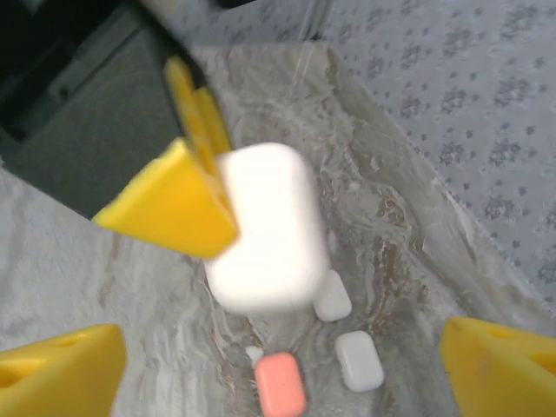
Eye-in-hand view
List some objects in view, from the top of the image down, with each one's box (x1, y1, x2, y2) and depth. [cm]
1. small white eraser: [314, 270, 352, 322], 38.8 cm
2. small white eraser: [335, 331, 385, 393], 36.3 cm
3. pink eraser: [255, 353, 306, 417], 32.9 cm

